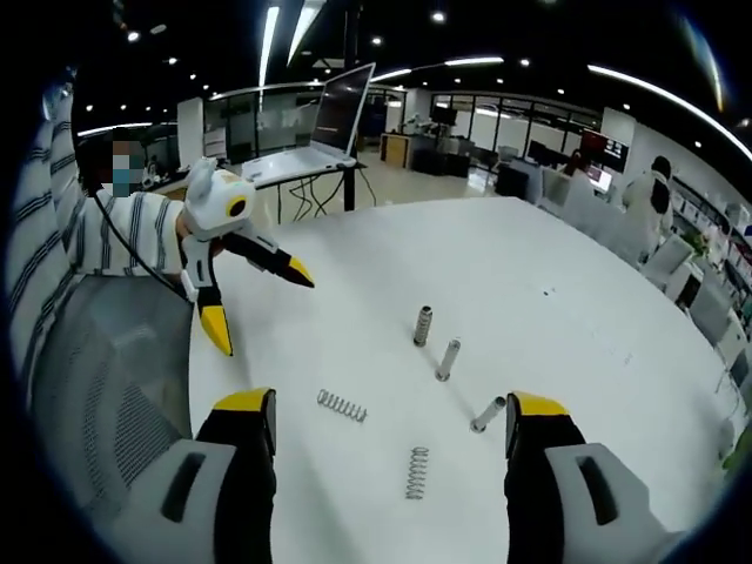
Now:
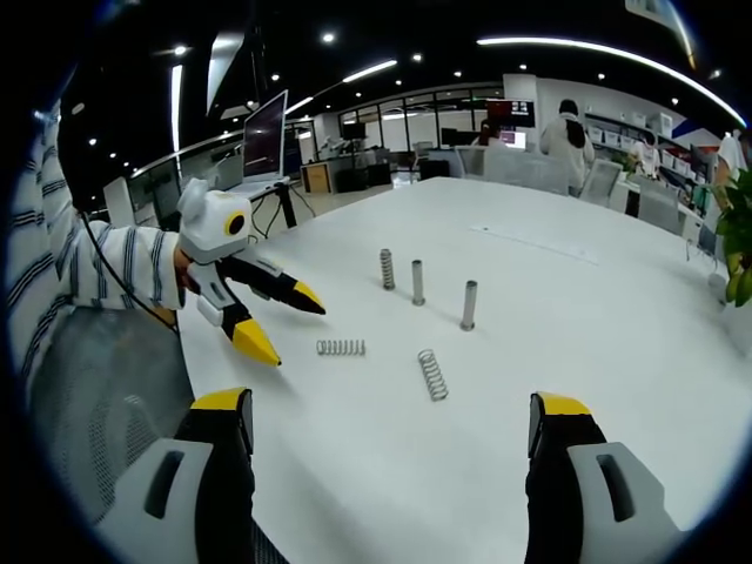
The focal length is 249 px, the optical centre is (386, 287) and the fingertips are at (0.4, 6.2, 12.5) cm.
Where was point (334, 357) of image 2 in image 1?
[331, 410]
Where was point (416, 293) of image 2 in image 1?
[444, 365]
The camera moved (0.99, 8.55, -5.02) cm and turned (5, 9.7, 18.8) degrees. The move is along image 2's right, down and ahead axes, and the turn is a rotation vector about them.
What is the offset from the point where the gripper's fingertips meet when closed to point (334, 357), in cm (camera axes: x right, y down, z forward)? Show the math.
In image 1: (331, 410)
Lens distortion: too large to triangulate
Depth ~ 25.3 cm
Right of the camera ~ -5.5 cm
Down from the camera ~ 7.5 cm
Offset = (right, down, depth) - fingertips = (-5.5, 7.5, 25.3) - (0.4, 6.2, 12.5) = (-5.9, 1.3, 12.8) cm
Is that point where the fingertips would close? no
